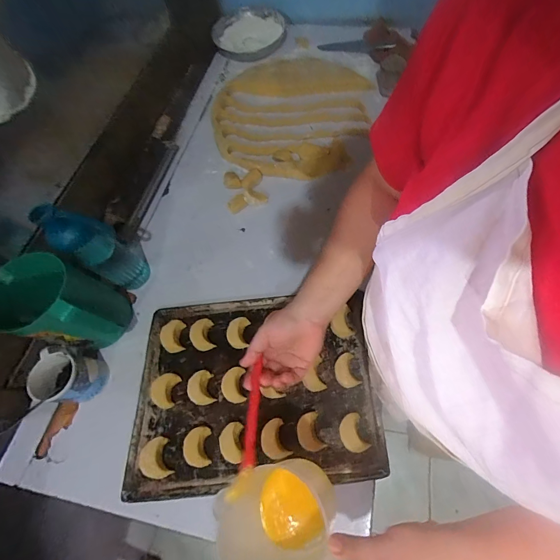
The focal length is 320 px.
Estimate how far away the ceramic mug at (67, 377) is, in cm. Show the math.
Endpoints: (26, 377), (109, 377)
Physical size ≈ 15.0 cm
Apparent size = 109 - 26 = 83 px
Depth = focal length × physical size / apparent size = 320 × 15.0 / 83 = 57.8 cm
